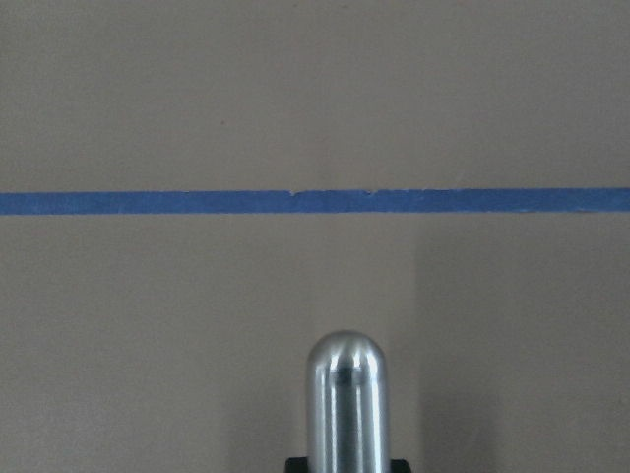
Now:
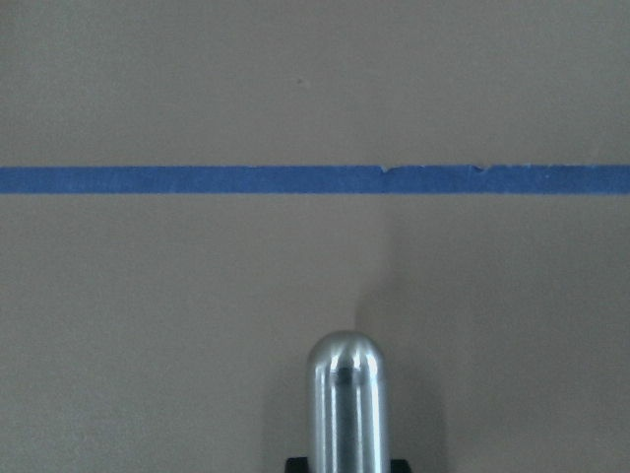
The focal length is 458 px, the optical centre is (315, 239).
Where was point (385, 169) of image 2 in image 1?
[292, 193]
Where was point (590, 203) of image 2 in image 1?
[456, 219]
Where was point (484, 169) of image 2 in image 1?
[372, 193]
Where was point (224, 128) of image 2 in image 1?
[163, 160]
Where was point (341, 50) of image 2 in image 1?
[256, 97]
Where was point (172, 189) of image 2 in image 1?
[121, 211]
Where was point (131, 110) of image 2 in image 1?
[86, 146]
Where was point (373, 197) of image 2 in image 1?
[284, 216]
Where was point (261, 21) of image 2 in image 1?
[191, 73]
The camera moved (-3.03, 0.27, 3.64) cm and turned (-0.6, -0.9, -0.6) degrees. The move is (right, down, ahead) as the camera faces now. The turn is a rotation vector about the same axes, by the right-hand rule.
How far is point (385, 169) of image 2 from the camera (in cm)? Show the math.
In image 1: (292, 193)
Lens distortion: small
With the camera's turn undone = (292, 193) rotated by (0.6, 0.9, 0.6) degrees = (300, 188)
Disparity in x = 300 - 385 = -85 px
Pixels from centre = 300 - 315 = -15 px
Depth = (focal length * move right - pixels from centre * move ahead) / disparity = (458 * (-3.03) - (-15) * 3.64) / (-85) = (-1387.74 - (-54.6)) / (-85) = -1333.14 / (-85) = 15.7 cm
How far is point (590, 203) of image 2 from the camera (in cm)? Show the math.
In image 1: (456, 219)
Lens distortion: small
With the camera's turn undone = (456, 219) rotated by (0.6, 0.9, 0.6) degrees = (464, 216)
Disparity in x = 464 - 590 = -126 px
Pixels from centre = 464 - 315 = 149 px
Depth = (focal length * move right - pixels from centre * move ahead) / disparity = (458 * (-3.03) - 149 * 3.64) / (-126) = (-1387.74 - 542.36) / (-126) = -1930.1 / (-126) = 15.3 cm
